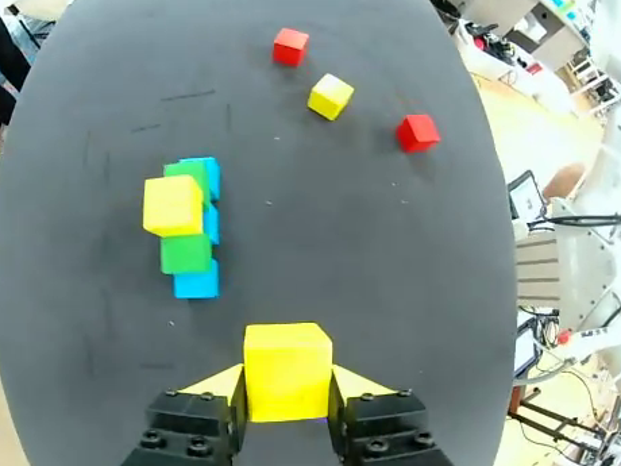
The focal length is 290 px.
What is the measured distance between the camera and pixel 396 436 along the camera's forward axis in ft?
0.199

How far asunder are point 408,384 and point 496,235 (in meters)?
0.202

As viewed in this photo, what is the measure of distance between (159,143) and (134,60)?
14.7 cm

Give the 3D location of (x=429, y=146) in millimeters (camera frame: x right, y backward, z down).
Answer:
(128, -277, -94)

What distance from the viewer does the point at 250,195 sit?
0.250m

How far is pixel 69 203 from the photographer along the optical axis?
21.6 cm

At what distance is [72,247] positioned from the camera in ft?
0.690

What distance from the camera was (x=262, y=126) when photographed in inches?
10.37

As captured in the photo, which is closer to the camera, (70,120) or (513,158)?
(70,120)

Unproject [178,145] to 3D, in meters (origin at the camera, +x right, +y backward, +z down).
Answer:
(-0.125, -0.246, -0.088)

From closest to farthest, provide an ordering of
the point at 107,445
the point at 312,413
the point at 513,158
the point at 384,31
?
the point at 312,413 < the point at 107,445 < the point at 384,31 < the point at 513,158

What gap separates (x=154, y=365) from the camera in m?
0.209

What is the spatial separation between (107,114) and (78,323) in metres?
0.228

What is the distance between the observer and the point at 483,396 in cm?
26.0

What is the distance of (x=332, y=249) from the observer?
0.834ft

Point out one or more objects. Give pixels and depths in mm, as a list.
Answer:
- held yellow cube (288, 372): 92 mm

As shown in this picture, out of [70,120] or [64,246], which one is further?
[70,120]

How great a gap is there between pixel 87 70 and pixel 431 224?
465 mm
